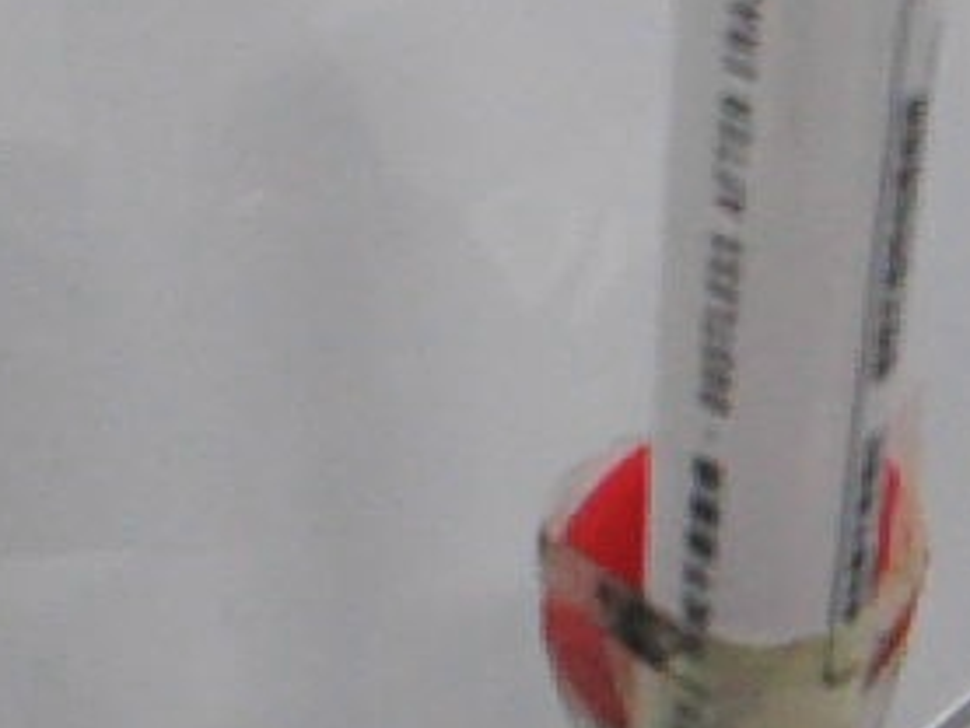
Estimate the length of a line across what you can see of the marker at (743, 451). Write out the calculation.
True size ≈ 1.5 cm
Opposite edges: (654, 445), (888, 462)
Size in pixels = √((888 - 654)² + (462 - 445)²) = 235 px
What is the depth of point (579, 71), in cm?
15.8
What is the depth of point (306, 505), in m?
0.15
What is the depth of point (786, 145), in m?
0.10
